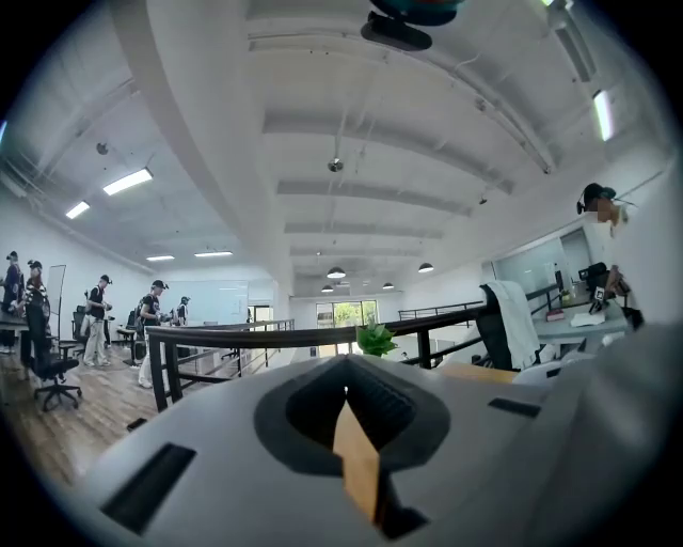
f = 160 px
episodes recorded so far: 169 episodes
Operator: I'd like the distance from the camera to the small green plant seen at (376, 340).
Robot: 47 centimetres
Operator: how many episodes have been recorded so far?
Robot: 169 episodes
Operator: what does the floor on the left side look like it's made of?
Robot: It looks like wood or wood-effect planks.
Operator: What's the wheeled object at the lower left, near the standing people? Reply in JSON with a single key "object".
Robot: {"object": "office chair"}
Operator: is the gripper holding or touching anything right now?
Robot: Nothing that I can clearly see
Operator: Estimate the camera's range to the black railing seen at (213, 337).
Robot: 63 centimetres
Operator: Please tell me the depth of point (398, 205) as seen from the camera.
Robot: 375 centimetres
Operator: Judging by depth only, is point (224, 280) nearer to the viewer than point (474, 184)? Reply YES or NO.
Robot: NO
